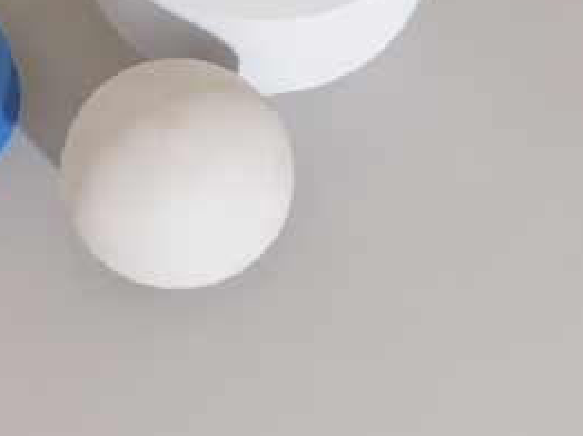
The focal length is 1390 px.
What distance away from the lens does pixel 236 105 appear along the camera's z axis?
32.8 cm

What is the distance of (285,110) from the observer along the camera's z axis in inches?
15.06

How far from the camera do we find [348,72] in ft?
1.267

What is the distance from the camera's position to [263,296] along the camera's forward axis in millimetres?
367

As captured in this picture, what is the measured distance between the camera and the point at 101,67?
1.260 feet

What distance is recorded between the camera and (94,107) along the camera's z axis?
331mm
